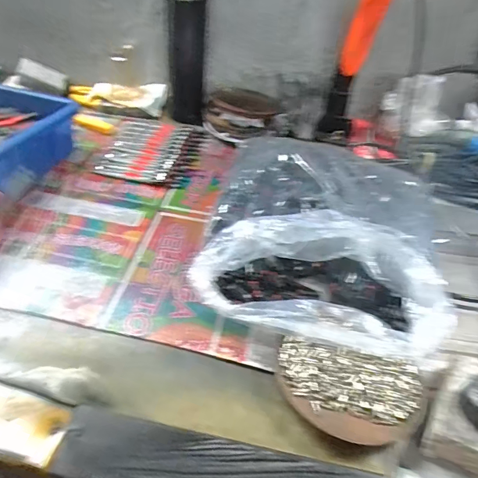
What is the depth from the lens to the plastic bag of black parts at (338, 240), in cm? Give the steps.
Edges: (193, 257), (456, 324)
Actual span parallel to the image plane ~ 29.0 cm
Apparent span = sqrt((456 - 193)**2 + (324 - 257)**2) = 271 px
Focal length ~ 390 px
Depth = focal length * actual span / apparent span = 390 * 29.0 / 271 = 41.7 cm
